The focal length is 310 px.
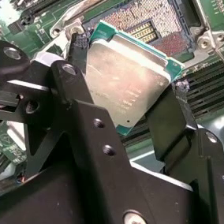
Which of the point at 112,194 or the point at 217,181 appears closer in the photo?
the point at 112,194

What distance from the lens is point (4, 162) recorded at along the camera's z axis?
0.28m

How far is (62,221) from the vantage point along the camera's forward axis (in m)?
0.07

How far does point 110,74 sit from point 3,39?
94 millimetres

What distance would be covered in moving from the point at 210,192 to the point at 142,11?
5.15 inches

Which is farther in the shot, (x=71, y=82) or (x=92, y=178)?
(x=71, y=82)

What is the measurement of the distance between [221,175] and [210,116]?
150mm

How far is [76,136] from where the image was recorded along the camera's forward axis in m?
0.09

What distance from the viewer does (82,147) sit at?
82mm

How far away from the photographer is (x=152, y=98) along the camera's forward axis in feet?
0.51

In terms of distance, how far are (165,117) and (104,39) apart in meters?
0.04

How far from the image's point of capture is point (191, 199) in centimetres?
9.6

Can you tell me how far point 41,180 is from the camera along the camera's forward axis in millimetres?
75

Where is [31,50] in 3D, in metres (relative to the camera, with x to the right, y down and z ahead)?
(-0.054, -0.041, 0.206)

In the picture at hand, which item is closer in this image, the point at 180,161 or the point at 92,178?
the point at 92,178

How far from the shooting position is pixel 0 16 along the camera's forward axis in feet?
0.63

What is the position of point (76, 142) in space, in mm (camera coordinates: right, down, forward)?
(-10, 8, 86)
